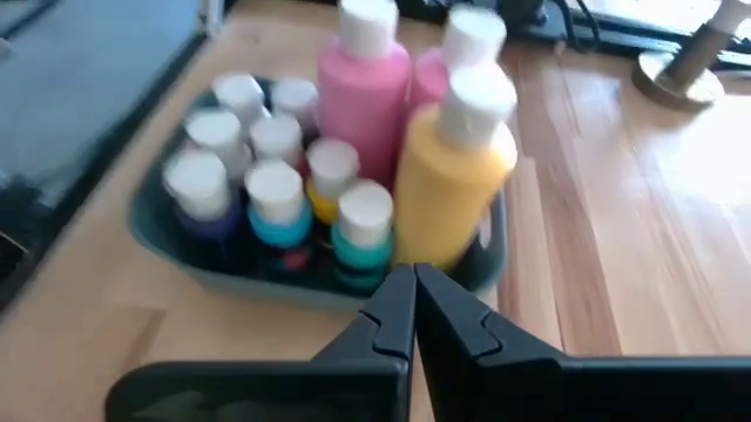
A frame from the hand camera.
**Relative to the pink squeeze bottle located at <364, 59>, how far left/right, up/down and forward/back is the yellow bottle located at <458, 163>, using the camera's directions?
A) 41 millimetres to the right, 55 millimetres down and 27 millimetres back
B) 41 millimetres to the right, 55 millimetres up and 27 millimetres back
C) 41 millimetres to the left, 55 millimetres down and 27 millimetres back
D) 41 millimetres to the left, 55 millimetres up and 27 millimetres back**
A

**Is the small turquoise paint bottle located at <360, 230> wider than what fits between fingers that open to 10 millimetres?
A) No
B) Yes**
B

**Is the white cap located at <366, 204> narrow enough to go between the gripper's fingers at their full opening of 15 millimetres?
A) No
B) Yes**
A

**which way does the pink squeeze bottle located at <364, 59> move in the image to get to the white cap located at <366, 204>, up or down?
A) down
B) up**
A

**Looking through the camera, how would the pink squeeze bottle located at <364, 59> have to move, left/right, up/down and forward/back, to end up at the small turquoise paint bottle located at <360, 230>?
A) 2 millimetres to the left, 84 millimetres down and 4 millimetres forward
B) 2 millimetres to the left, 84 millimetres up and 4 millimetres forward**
A

